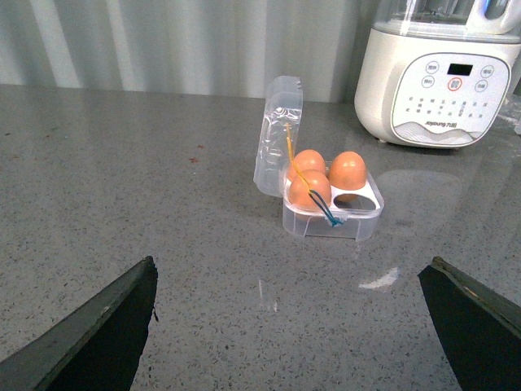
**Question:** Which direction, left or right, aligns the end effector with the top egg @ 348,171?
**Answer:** Right, as far as I can tell.

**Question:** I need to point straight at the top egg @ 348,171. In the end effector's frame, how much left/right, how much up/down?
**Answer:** It's 8.3 cm to the right and 7.3 cm down.

